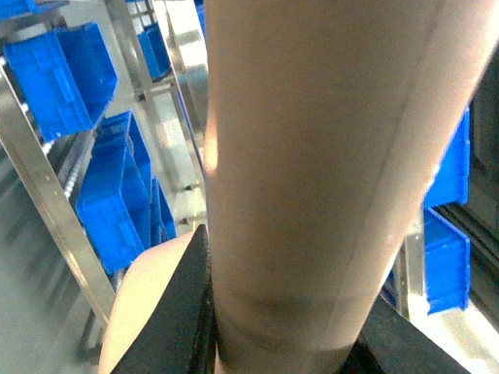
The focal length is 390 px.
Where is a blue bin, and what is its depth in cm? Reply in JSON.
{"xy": [62, 67], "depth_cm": 109.9}
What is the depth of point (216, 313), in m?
0.071
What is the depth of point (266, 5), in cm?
4.4
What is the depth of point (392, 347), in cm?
6.3
